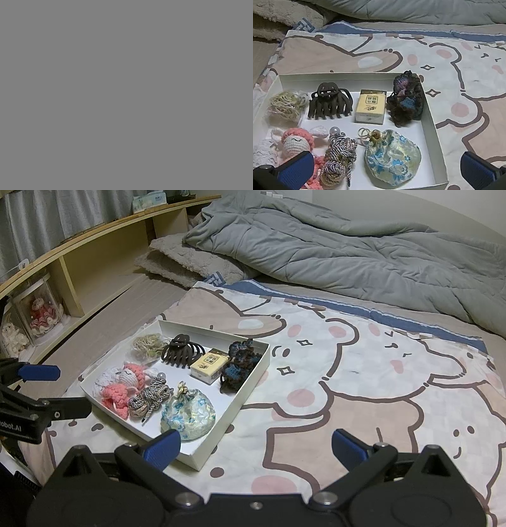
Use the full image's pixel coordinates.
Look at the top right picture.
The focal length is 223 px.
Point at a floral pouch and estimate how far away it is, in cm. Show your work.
Position in the image: (391, 160)
Endpoints: (366, 145), (416, 170)
Span in pixels = √((416 − 366)² + (170 − 145)²) = 56 px
True span ≈ 9.0 cm
Distance = focal length × true span ÷ span in pixels = 223 × 9.0 ÷ 56 = 35.8 cm
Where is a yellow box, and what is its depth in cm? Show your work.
Position in the image: (371, 106)
Endpoints: (356, 105), (385, 108)
Span in pixels = √((385 − 356)² + (108 − 105)²) = 29 px
True span ≈ 5.4 cm
Distance = focal length × true span ÷ span in pixels = 223 × 5.4 ÷ 29 = 41.5 cm
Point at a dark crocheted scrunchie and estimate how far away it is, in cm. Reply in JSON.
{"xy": [407, 100], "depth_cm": 41.1}
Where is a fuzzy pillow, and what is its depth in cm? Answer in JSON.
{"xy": [263, 14], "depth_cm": 62.6}
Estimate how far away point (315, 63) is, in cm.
56.9
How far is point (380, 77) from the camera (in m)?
0.482
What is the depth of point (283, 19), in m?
0.654
